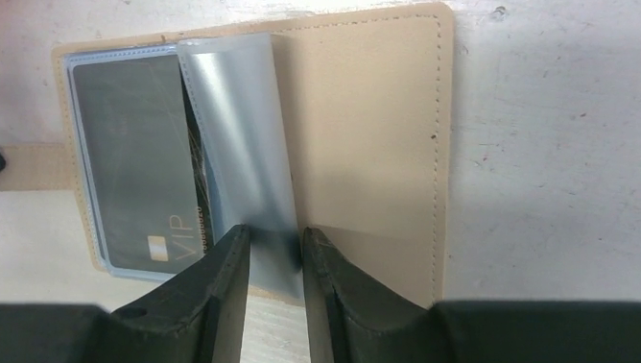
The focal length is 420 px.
The scene depth at point (585,166) is 126 mm.
The scene depth at point (630,194) is 125 mm.
The scene depth at point (86,346) is 31 mm.
The scene depth at point (225,205) is 153 mm.
The scene depth at point (319,157) is 149 mm.
The scene depth at point (531,298) is 144 mm.
From the viewpoint of this photo, point (388,108) is 137 mm away.
Point (531,298) lies at a distance from point (225,205) of about 110 mm.
